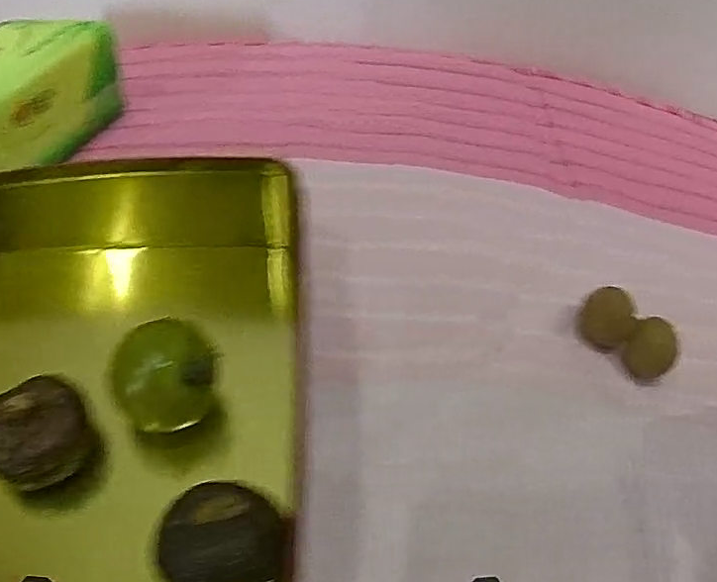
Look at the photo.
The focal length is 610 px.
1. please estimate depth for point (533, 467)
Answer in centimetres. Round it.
21
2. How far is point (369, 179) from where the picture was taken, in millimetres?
304
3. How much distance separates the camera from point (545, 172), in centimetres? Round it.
33
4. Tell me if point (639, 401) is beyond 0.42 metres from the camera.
no
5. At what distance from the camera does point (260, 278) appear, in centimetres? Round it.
25
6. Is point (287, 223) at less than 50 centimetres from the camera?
yes
